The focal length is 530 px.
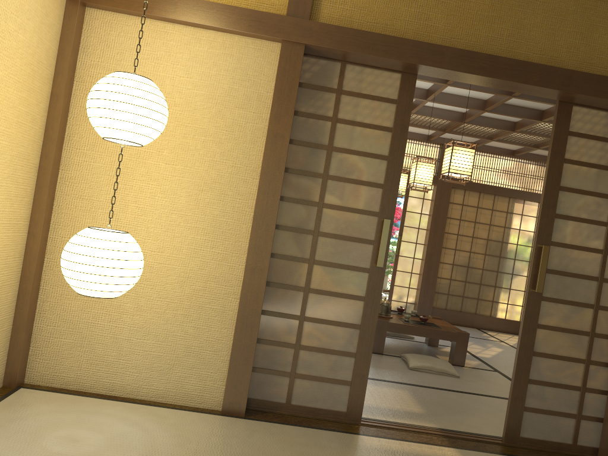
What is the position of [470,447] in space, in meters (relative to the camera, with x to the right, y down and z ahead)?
(1.02, 1.34, 3.21)

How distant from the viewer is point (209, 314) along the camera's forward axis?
314cm

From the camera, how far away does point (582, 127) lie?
3.41m

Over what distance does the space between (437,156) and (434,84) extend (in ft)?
9.11

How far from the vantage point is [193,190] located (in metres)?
3.13

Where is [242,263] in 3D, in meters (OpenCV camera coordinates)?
(-0.37, 0.21, 3.15)

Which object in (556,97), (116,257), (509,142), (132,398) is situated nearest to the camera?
(116,257)

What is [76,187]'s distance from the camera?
121 inches

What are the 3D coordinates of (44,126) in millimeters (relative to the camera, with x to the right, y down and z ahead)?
(-1462, -575, 2971)

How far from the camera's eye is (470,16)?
10.6ft

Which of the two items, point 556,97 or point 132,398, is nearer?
point 132,398

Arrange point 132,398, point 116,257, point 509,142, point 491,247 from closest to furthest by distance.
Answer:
1. point 116,257
2. point 132,398
3. point 509,142
4. point 491,247

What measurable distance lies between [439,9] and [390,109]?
0.66 meters

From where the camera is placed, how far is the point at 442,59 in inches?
124

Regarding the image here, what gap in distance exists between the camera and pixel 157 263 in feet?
10.2

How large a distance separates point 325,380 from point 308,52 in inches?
80.4

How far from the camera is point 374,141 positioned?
10.9 ft

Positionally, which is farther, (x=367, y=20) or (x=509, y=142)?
(x=509, y=142)

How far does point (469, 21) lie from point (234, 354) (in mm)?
2470

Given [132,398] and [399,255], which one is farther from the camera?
[399,255]

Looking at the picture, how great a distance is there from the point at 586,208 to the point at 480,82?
108cm

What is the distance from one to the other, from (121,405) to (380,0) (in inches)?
111

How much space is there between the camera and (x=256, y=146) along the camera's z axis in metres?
3.15
